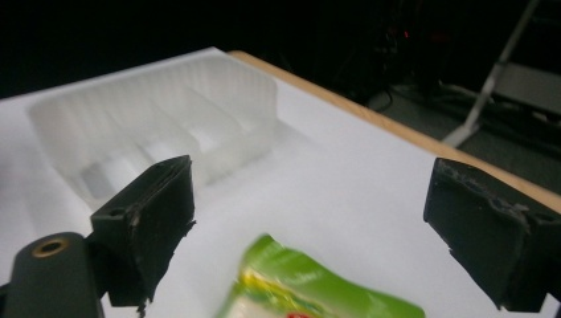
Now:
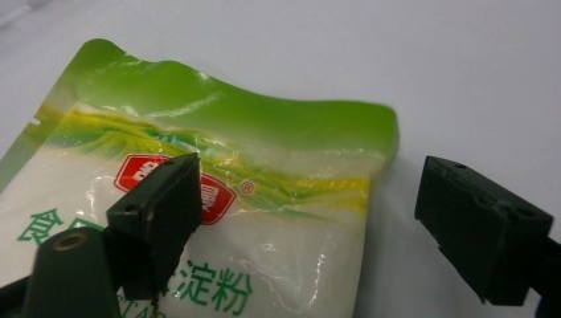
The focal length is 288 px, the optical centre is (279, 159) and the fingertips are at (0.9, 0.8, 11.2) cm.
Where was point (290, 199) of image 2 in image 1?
out of view
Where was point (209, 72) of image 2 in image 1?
[315, 257]
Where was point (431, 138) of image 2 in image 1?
out of view
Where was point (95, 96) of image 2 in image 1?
[261, 267]
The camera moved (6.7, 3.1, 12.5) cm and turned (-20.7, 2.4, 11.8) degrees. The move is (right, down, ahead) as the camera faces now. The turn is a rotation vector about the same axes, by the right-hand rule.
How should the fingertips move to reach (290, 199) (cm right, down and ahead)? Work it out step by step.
Same point in image 1: out of view, so can't triangulate
Depth by eye ~ 10.0 cm
Right of the camera = (x - centre x) * depth / focal length = (290 - 279) * 10.0 / 288 = 0.4 cm
Down from the camera = (y - centre y) * depth / focal length = (199 - 159) * 10.0 / 288 = 1.4 cm
From the fingertips = (right, down, depth) - fingertips = (0.4, 1.4, 10.0) - (0.9, 0.8, 11.2) = (-0.5, 0.6, -1.2) cm
Is that point where the fingertips would close? yes
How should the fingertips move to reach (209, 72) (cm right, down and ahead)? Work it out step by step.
Same point in image 1: (315, 257)
Lens distortion: small
Without the rotation = (315, 257) rotated by (20.7, -2.4, -11.8) degrees = (309, 142)
Shift in x = 309 - 209 = 100 px
Pixels from centre = 309 - 279 = 30 px
Depth = (focal length * move right - pixels from centre * move ahead) / shift = (288 * 6.7 - 30 * 12.5) / 100 = (1929.6 - 375) / 100 = 1554.6 / 100 = 15.5 cm
Right of the camera = (x - centre x) * depth / focal length = (209 - 279) * 15.5 / 288 = -3.8 cm
Down from the camera = (y - centre y) * depth / focal length = (72 - 159) * 15.5 / 288 = -4.7 cm
From the fingertips = (right, down, depth) - fingertips = (-3.8, -4.7, 15.5) - (0.9, 0.8, 11.2) = (-4.7, -5.5, 4.3) cm
Is that point where the fingertips would close? no
